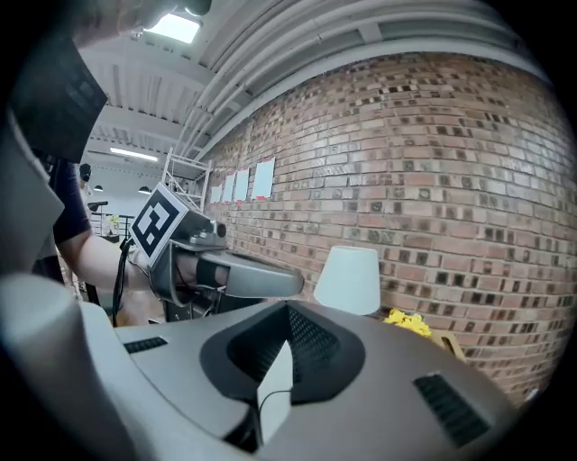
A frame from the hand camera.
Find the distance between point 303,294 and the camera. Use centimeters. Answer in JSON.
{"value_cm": 68.3}
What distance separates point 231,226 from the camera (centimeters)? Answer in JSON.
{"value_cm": 120.2}
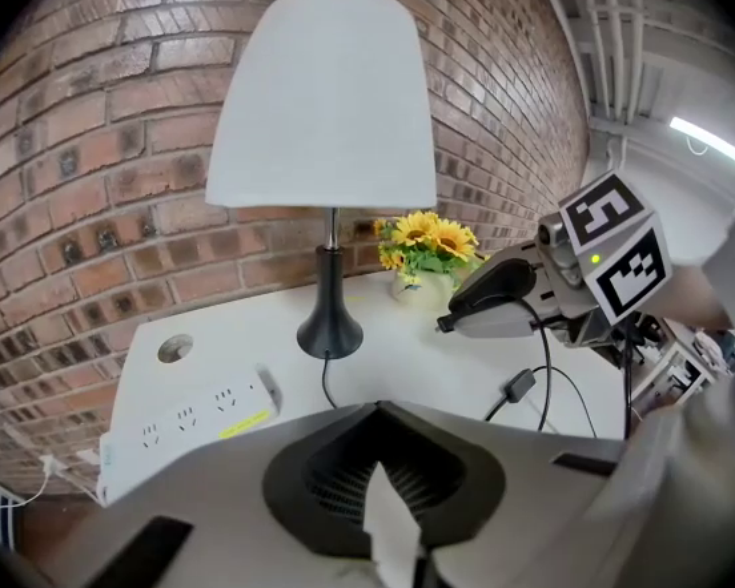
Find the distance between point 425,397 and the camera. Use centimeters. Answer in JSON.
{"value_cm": 21.8}
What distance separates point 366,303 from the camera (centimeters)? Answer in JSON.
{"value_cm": 37.2}
